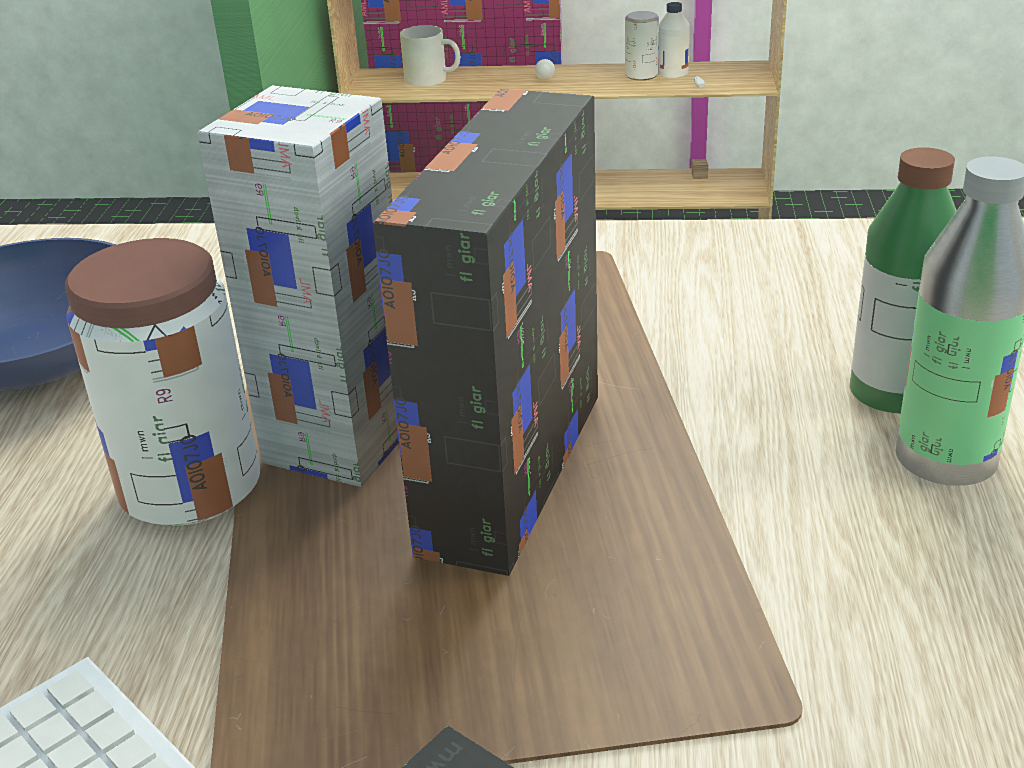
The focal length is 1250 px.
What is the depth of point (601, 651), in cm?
61.9
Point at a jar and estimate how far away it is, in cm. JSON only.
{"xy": [163, 379], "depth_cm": 65.8}
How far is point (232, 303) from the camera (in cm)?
70.2
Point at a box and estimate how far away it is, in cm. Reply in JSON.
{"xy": [307, 274], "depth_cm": 66.7}
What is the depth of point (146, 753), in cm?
56.0
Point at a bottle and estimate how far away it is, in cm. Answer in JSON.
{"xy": [967, 333], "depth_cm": 66.5}
